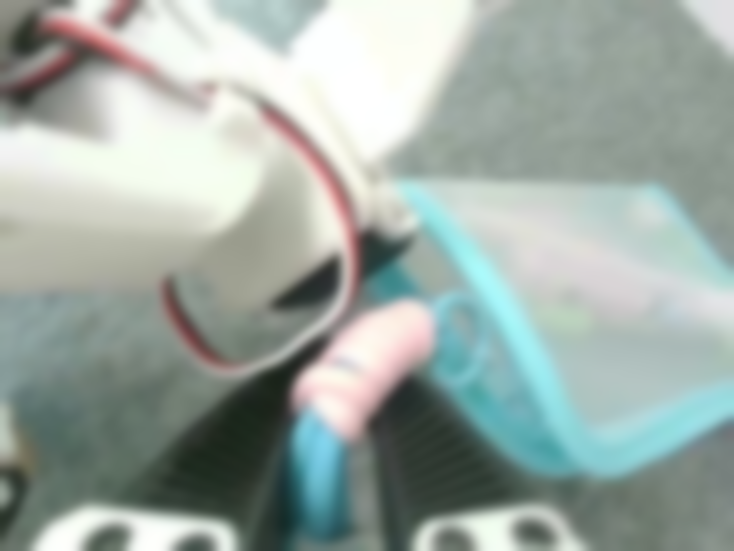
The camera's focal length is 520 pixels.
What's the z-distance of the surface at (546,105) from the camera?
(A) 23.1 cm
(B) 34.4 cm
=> (B)
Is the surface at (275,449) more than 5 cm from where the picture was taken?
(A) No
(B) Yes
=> (B)
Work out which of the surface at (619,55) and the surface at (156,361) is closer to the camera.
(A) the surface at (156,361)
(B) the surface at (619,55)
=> (A)
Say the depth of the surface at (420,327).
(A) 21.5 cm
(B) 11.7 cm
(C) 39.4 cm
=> (B)
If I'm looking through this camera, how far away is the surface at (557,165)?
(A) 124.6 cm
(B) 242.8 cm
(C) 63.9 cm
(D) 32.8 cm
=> (D)
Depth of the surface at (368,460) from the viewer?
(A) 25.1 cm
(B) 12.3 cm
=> (A)
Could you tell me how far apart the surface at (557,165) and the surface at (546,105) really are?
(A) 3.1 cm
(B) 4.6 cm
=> (B)
